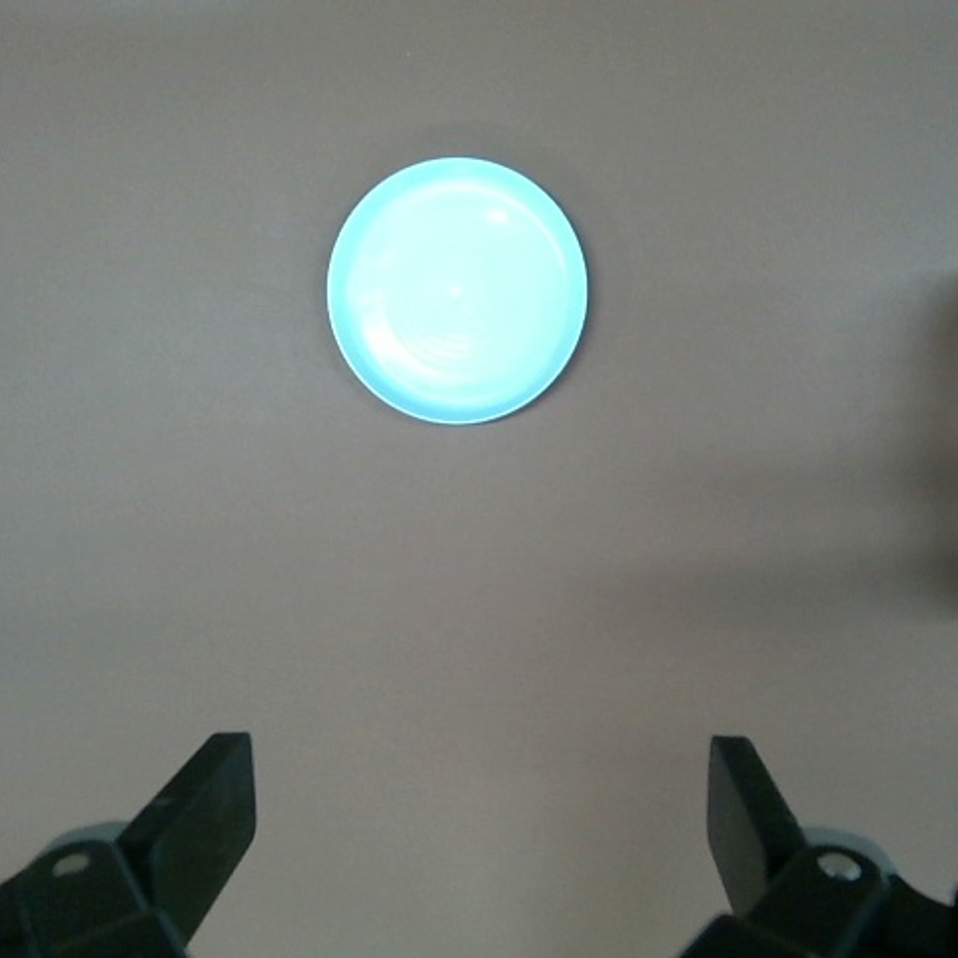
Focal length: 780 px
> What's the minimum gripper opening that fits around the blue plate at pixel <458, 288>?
around 18.6 cm
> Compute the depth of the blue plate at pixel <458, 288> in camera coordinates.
around 56.4 cm
